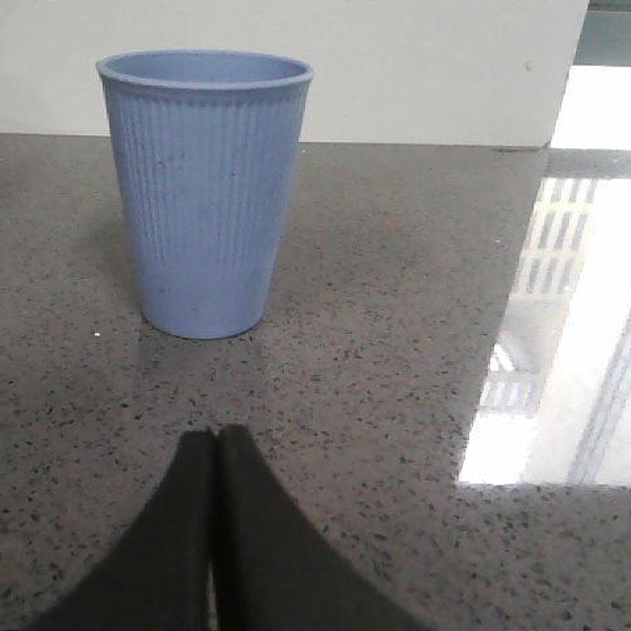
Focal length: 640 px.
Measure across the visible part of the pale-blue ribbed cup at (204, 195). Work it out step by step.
Actual size ≈ 12.5 cm
Edge pixels: (204, 50), (204, 338)
Apparent size = 338 − 50 = 288 px
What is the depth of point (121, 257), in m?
0.348
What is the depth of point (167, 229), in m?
0.245
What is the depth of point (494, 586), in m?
0.173
